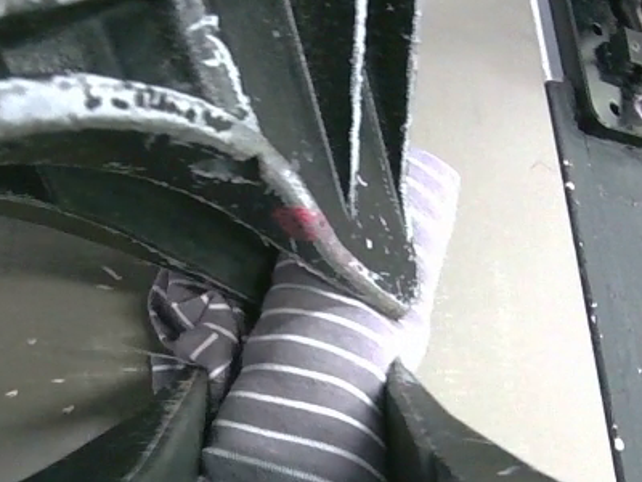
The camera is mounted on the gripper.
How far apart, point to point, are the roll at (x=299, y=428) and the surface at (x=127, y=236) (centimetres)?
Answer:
Estimated: 4.8 cm.
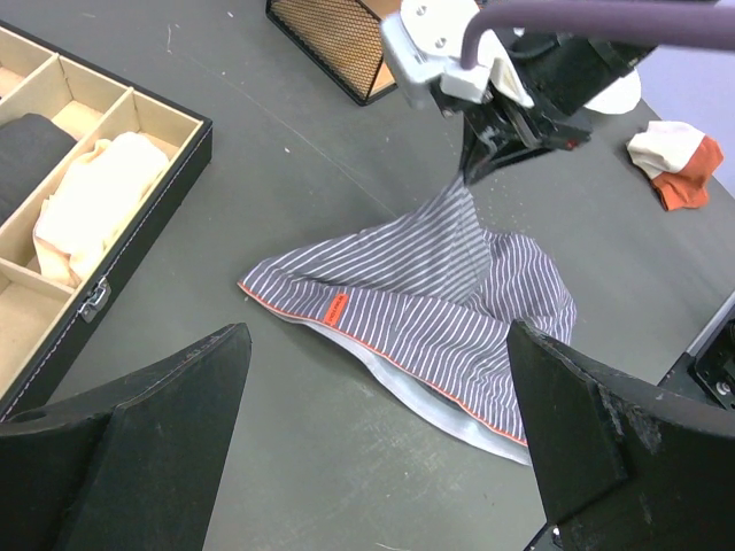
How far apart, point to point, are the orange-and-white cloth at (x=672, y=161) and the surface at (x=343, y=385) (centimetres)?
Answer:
Estimated: 52.0 cm.
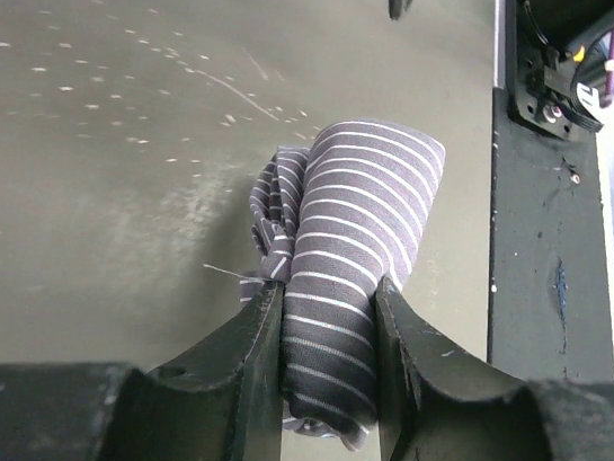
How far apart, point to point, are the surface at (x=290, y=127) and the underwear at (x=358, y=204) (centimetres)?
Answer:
Estimated: 10.8 cm.
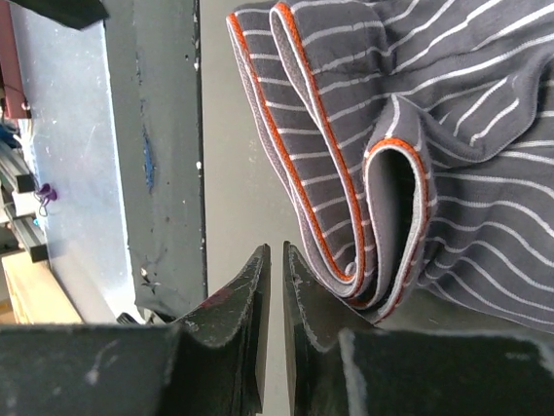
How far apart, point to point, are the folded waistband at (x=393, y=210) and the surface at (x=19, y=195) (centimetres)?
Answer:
Estimated: 72.5 cm.
